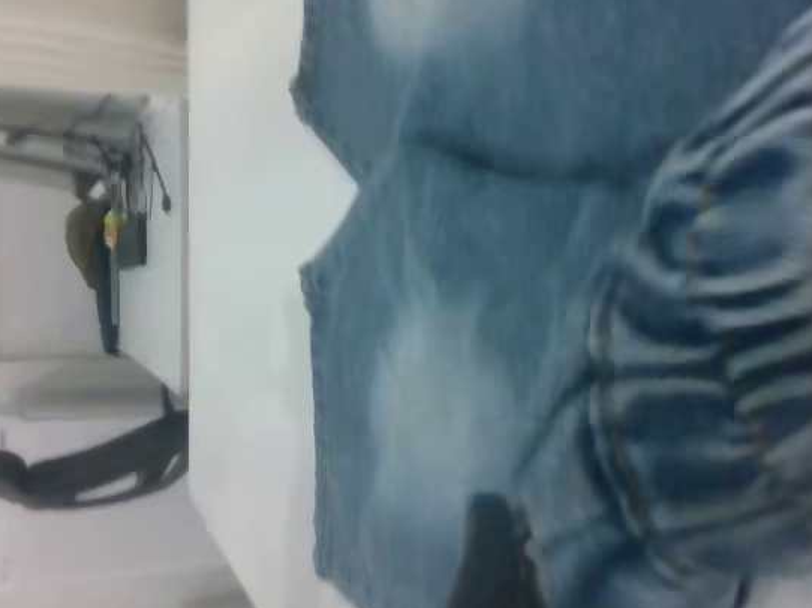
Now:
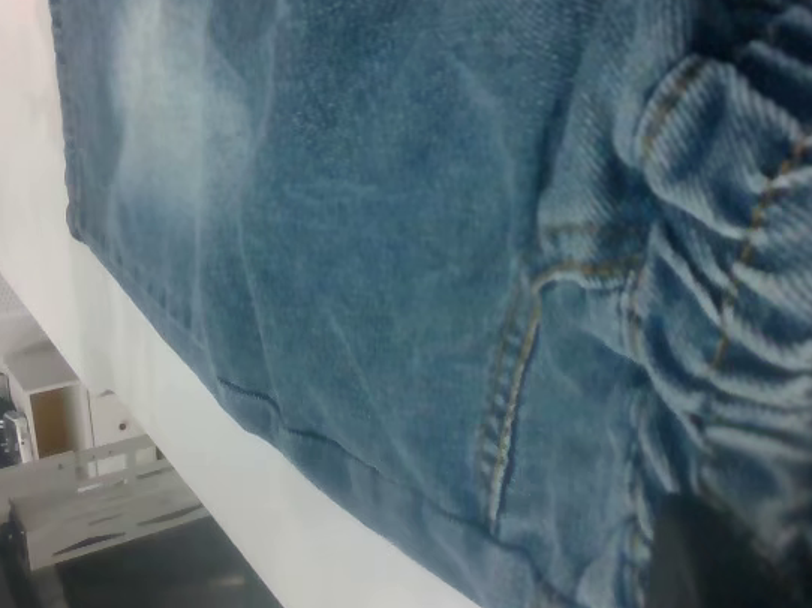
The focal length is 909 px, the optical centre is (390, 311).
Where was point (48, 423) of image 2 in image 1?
out of view
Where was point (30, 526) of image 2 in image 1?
out of view
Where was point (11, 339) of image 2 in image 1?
[191, 587]
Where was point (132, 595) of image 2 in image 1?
out of view
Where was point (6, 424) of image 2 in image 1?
out of view
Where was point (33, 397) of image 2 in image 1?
out of view
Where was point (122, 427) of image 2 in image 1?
out of view
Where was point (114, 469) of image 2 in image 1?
out of view
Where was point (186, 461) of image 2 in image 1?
out of view
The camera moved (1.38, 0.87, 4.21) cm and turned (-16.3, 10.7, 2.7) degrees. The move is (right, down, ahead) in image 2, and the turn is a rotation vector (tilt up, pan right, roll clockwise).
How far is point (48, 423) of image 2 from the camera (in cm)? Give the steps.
Same point in image 1: out of view, so can't triangulate
Estimated depth ≈ 320.5 cm
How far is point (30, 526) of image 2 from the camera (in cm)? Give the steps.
Same point in image 1: out of view, so can't triangulate
Estimated depth ≈ 125.9 cm
